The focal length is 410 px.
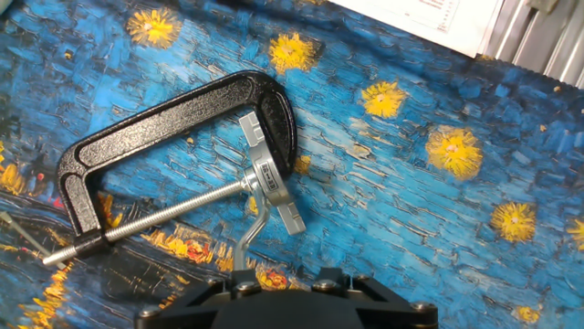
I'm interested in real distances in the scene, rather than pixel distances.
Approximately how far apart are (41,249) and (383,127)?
439 millimetres

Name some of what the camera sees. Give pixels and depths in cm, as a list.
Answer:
- rod (164, 215): 47.9 cm
- bracket (268, 183): 40.9 cm

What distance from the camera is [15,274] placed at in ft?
1.647

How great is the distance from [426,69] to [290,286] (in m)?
0.305

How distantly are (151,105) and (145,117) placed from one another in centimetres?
1.9

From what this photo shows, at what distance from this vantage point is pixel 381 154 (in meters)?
0.492

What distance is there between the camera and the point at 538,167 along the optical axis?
485 millimetres

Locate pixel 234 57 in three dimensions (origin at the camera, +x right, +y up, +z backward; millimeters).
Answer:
(-73, 124, -499)

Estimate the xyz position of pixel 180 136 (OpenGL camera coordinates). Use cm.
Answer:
(-13.9, 2.8, -50.1)

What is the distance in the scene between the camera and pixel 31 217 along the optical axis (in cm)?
50.3

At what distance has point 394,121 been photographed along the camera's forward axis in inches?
19.38

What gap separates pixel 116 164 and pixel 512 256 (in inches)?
19.01

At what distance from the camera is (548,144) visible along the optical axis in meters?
0.485

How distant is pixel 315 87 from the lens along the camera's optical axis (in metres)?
0.496

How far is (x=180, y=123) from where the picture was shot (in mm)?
488
